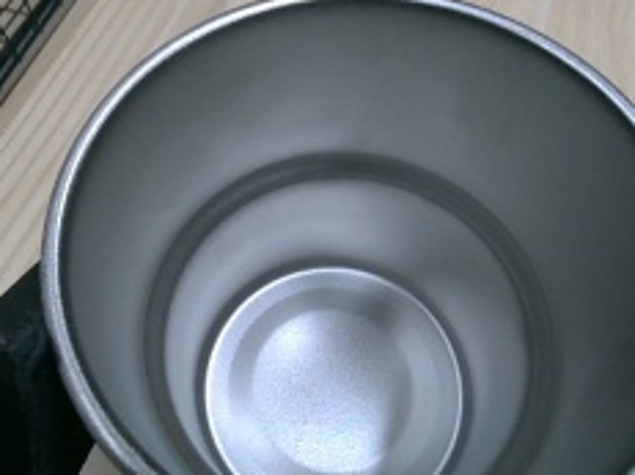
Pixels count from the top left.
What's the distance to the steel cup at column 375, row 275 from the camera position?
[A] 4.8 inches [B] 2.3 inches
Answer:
A
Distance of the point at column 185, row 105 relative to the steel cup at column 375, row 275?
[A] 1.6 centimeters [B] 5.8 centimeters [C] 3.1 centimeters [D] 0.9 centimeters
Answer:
B
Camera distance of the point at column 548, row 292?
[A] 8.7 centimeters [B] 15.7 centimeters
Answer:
A
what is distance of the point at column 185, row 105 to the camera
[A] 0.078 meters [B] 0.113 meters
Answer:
A
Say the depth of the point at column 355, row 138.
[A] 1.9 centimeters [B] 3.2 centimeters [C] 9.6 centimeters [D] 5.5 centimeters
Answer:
C
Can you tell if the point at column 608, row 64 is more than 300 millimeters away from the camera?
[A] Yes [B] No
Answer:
B
